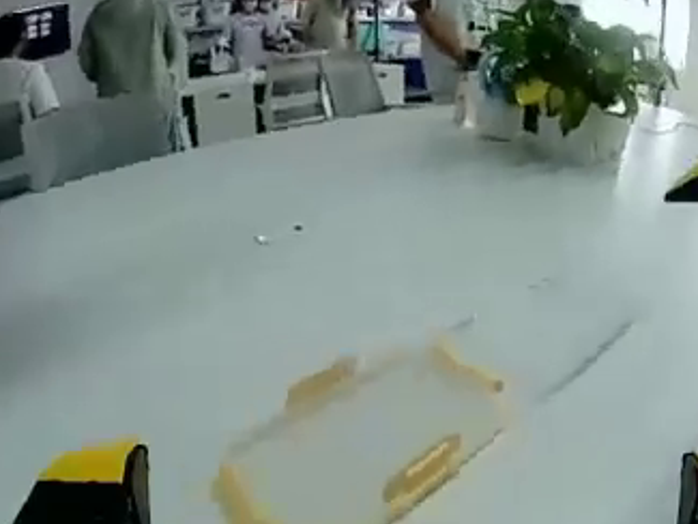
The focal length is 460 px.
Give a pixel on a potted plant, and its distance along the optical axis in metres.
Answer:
(568, 78), 0.694 metres

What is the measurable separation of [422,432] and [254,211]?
0.452 m

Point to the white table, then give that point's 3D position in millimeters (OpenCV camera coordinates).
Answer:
(147,284), at (-233, 27, 485)

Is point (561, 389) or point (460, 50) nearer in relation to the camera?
point (561, 389)

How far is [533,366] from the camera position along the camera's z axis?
32.8 centimetres

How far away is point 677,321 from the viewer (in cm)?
34.7

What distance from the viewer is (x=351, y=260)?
19.79 inches

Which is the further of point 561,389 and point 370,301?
point 370,301

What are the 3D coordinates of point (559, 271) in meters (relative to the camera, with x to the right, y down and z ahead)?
(0.223, 0.012, 0.449)

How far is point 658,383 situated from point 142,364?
42.6 centimetres

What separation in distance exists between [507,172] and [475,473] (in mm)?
610

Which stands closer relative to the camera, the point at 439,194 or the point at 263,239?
the point at 263,239

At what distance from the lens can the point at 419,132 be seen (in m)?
1.062

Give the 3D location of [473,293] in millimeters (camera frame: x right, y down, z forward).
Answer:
(119, 31, 427)

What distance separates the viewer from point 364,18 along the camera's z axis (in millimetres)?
4267

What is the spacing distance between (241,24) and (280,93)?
6.794 ft

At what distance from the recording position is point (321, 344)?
37.7cm

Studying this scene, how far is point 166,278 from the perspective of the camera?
49.5 cm

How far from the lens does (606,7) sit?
509.0 centimetres

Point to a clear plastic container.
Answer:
(357, 452)
